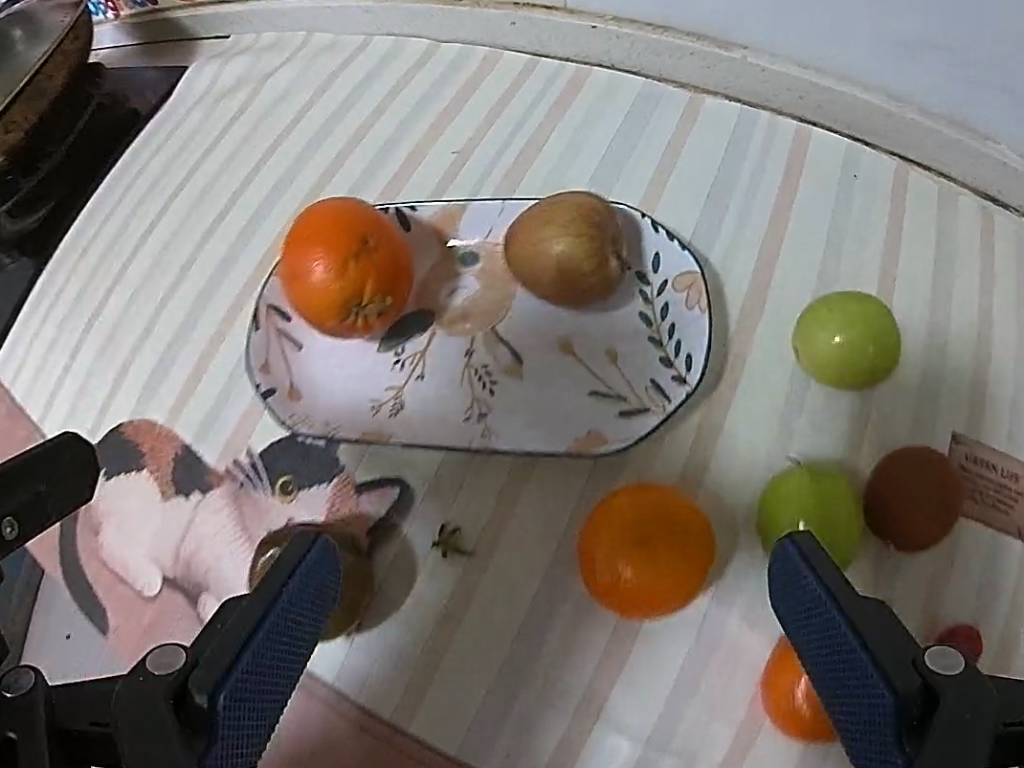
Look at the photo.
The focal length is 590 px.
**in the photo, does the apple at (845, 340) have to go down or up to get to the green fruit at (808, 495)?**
Down.

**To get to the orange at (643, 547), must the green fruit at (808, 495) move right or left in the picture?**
Left.

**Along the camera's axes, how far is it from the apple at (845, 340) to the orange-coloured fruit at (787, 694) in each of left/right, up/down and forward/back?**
Left 4.4 cm, then down 16.4 cm, then back 5.2 cm.

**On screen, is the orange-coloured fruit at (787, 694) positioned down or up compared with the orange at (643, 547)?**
Down.

